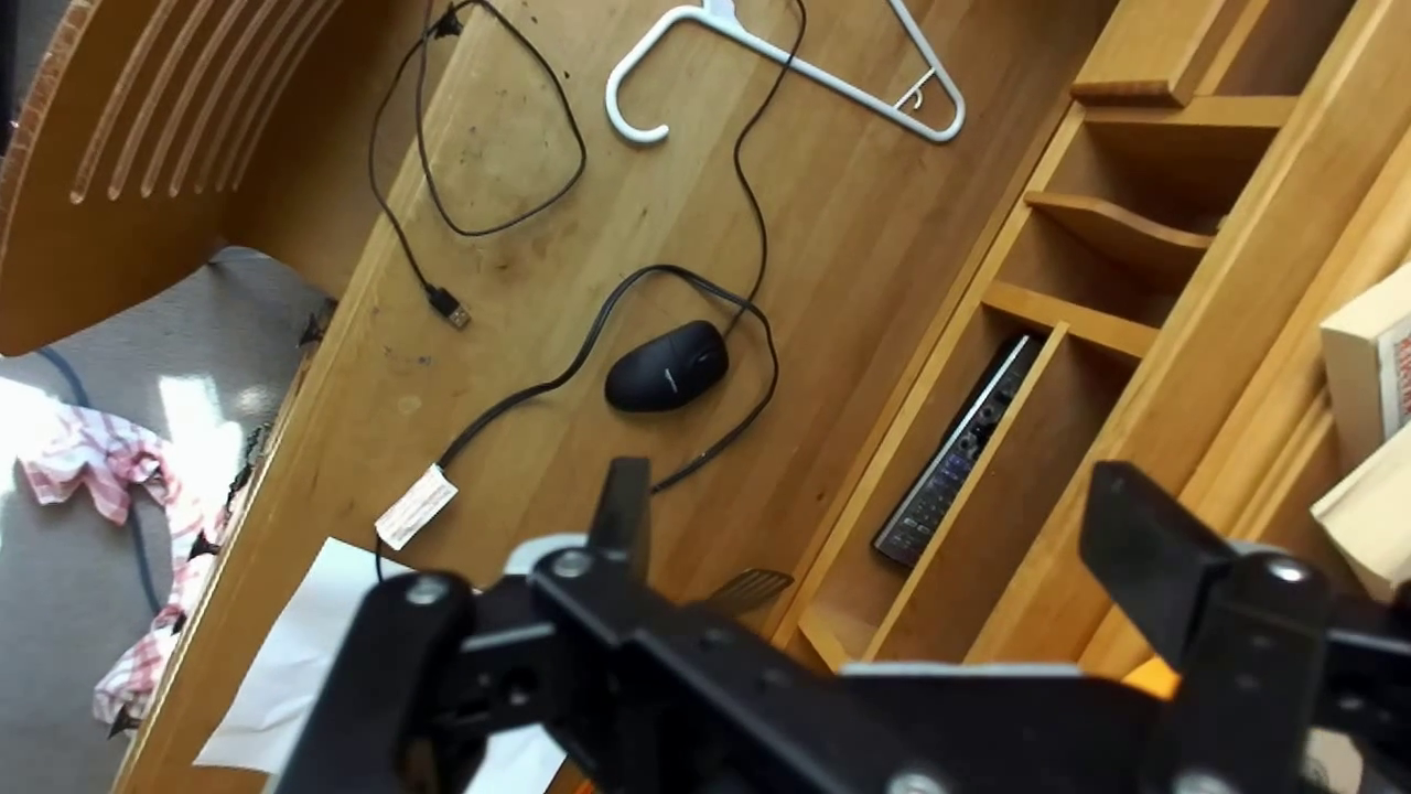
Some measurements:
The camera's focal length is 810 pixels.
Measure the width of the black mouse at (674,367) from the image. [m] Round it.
~0.06 metres
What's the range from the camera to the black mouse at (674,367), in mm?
~650 millimetres
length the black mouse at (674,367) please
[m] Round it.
~0.11 metres
